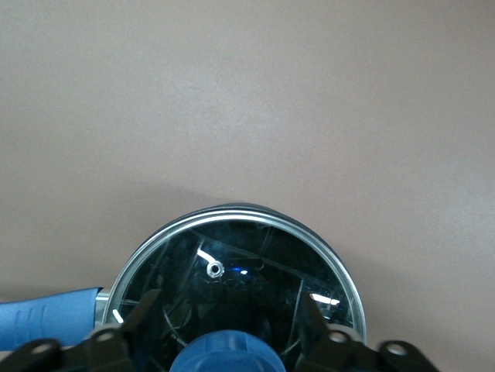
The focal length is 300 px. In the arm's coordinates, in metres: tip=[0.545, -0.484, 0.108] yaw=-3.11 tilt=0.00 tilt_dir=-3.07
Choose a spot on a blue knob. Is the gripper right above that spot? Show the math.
Blue knob: at (228, 353)
Going straight down, the gripper lands at: (233, 280)
Offset right in the image ≈ 0.000 m
Offset up in the image ≈ -0.013 m
Image right, in the arm's axes = (cos(yaw), sin(yaw)) = (cos(-3.11), sin(-3.11)) = (-1.000, -0.032)
Image up, in the arm's axes = (-sin(yaw), cos(yaw)) = (0.032, -1.000)
Move = offset right · image right + offset up · image up = 0.000 · (-1.000, -0.032) + (-0.013) · (0.032, -1.000) = (0.000, 0.013) m
New position = tip + move = (0.545, -0.484) + (0.000, 0.013) = (0.545, -0.471) m
Length of the move = √(0.000² + 0.013²) = 0.013 m
Lined up (within 0.02 m)? 0.013 < 0.02, so yes
